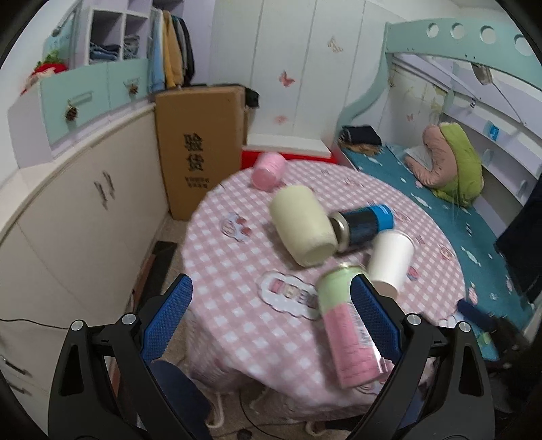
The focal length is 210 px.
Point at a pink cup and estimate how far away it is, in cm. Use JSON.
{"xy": [267, 171], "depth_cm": 39.1}
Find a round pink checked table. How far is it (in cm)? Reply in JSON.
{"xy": [230, 270], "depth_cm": 26.6}
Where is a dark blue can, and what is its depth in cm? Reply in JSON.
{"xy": [364, 226], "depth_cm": 27.9}
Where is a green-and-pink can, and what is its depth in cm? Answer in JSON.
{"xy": [346, 321], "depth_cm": 16.8}
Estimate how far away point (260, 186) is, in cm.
41.5
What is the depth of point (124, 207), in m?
0.731
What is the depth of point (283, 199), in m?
0.289
